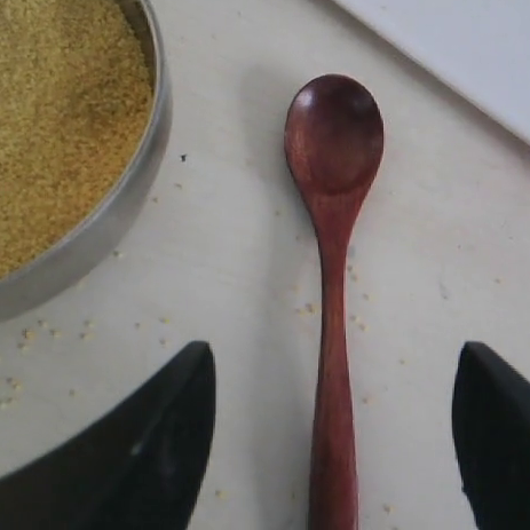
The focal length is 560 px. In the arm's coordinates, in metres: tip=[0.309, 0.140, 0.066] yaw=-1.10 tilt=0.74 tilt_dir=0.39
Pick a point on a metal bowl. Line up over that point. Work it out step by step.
Metal bowl: pixel (29, 286)
Going straight down, the gripper lands at: (318, 408)
Offset right in the image ≈ -0.078 m
Offset up in the image ≈ 0.025 m
Image right, in the arm's axes = (cos(yaw), sin(yaw)) = (cos(-1.10), sin(-1.10)) = (0.454, -0.891)
Image up, in the arm's axes = (-sin(yaw), cos(yaw)) = (0.891, 0.454)
Move = offset right × image right + offset up × image up = -0.078 × (0.454, -0.891) + 0.025 × (0.891, 0.454) = (-0.013, 0.081) m
New position = tip + move = (0.309, 0.140) + (-0.013, 0.081) = (0.296, 0.221) m
Length of the move = √((-0.013)² + 0.081²) = 0.082 m
Lined up before the move (within 0.02 m)? 0.082 ≥ 0.02, so no
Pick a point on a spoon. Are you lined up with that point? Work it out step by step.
Spoon: pixel (334, 128)
Going straight down, the gripper lands at: (318, 408)
Offset right in the image ≈ 0.003 m
Offset up in the image ≈ 0.106 m
Image right, in the arm's axes = (cos(yaw), sin(yaw)) = (cos(-1.10), sin(-1.10)) = (0.454, -0.891)
Image up, in the arm's axes = (-sin(yaw), cos(yaw)) = (0.891, 0.454)
Move = offset right × image right + offset up × image up = 0.003 × (0.454, -0.891) + 0.106 × (0.891, 0.454) = (0.096, 0.045) m
New position = tip + move = (0.309, 0.140) + (0.096, 0.045) = (0.405, 0.185) m
Length of the move = √(0.096² + 0.045²) = 0.106 m
Lined up (within 0.02 m)? 0.106 ≥ 0.02, so no
